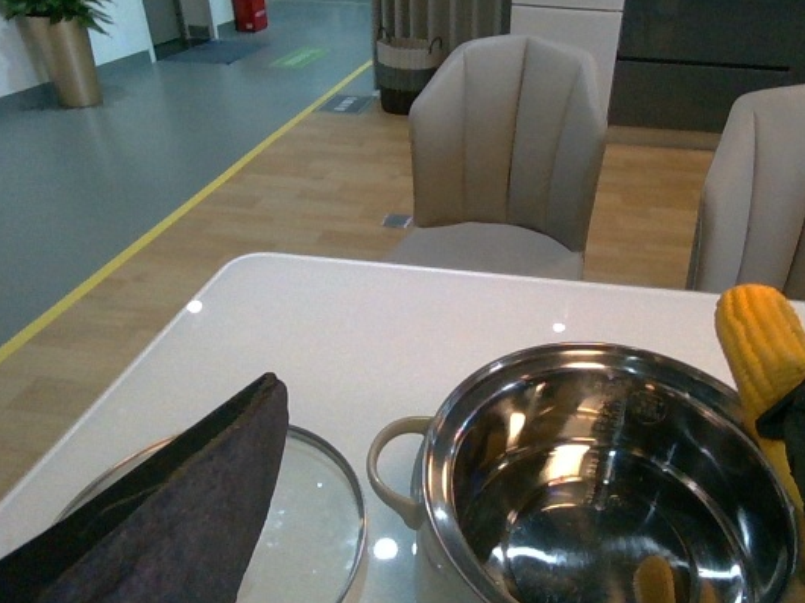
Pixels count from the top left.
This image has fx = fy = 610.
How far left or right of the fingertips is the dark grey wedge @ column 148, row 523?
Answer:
The lateral offset of the dark grey wedge @ column 148, row 523 from the gripper fingertips is 46 millimetres to the left.
